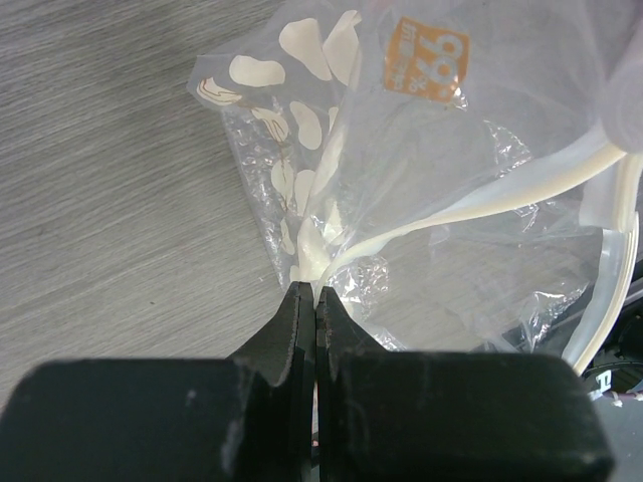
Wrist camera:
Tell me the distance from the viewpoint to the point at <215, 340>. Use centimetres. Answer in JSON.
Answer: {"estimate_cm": 32.5}
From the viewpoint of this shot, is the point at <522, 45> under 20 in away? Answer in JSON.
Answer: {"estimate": true}
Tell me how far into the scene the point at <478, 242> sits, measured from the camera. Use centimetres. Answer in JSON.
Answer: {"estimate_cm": 38.2}
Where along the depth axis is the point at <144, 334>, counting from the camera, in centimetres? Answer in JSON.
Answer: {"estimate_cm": 30.6}
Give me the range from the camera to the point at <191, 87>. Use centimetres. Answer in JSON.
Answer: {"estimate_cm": 26.4}
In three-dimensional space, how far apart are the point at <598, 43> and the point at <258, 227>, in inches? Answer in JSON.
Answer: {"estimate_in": 13.4}
